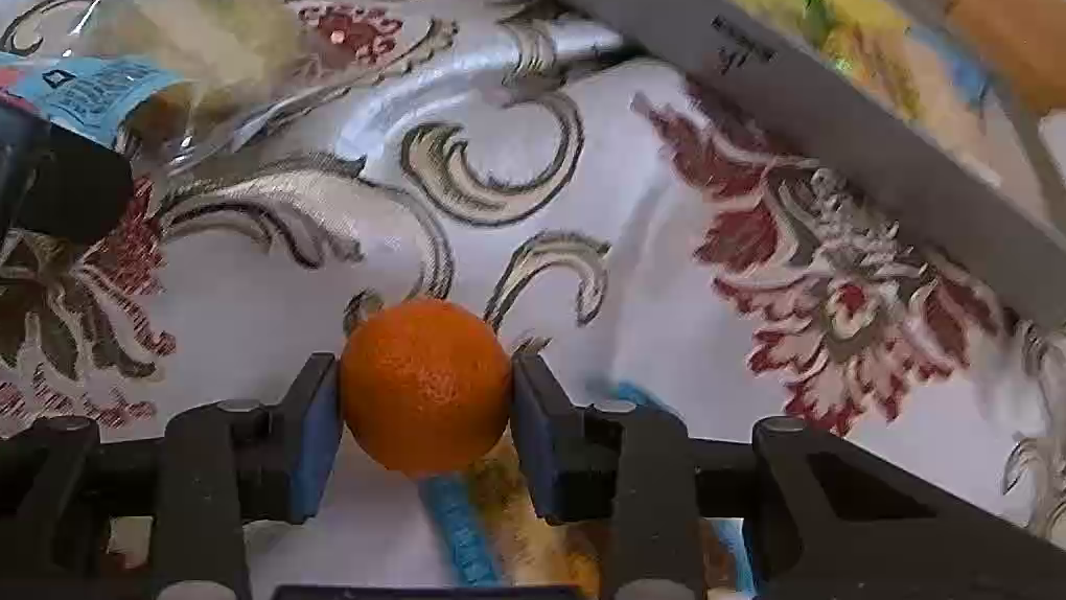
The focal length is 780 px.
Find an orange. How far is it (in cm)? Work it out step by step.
Position in the image: (426, 370)
Endpoints: (425, 298), (425, 474)
Span in the image = 474 − 298 = 176 px
Real span ≈ 3.2 cm
Depth = focal length × real span / span in the image = 780 × 3.2 / 176 = 14.2 cm
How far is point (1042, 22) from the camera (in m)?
0.391
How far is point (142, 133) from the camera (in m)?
0.186
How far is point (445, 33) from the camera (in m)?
0.235
